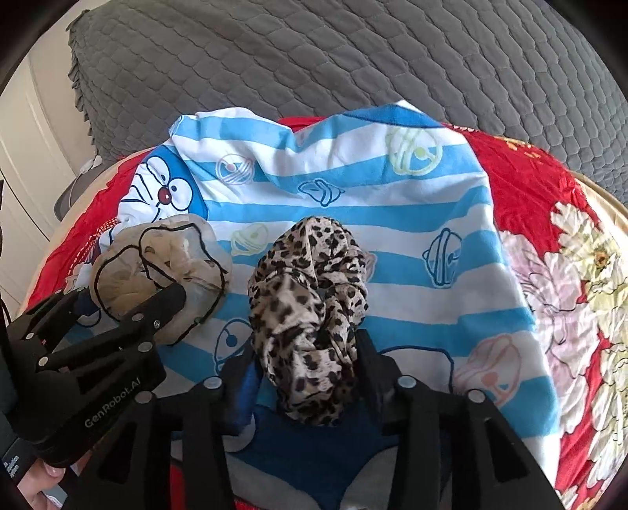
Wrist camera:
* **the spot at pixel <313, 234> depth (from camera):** 13 cm
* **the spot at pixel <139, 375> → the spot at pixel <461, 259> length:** 17 cm
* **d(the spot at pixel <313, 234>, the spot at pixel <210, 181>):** 14 cm
